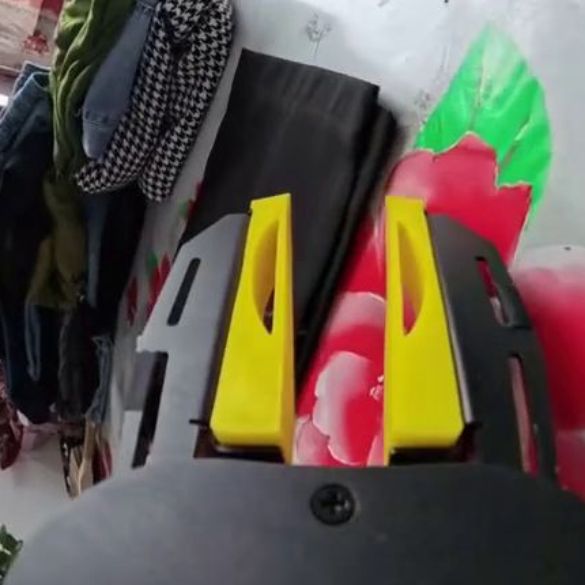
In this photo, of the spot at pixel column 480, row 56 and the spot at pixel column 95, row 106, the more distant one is the spot at pixel column 95, row 106.
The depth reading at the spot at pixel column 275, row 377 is 2.9 inches.
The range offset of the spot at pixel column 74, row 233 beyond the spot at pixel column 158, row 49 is 7.5 inches.
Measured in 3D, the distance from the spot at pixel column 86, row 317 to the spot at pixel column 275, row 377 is 28.7 inches.
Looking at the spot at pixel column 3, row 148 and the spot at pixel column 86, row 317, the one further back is the spot at pixel column 86, row 317.
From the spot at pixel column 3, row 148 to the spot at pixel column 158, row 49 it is 10.6 inches.
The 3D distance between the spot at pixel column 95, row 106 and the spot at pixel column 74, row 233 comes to 9.4 inches.
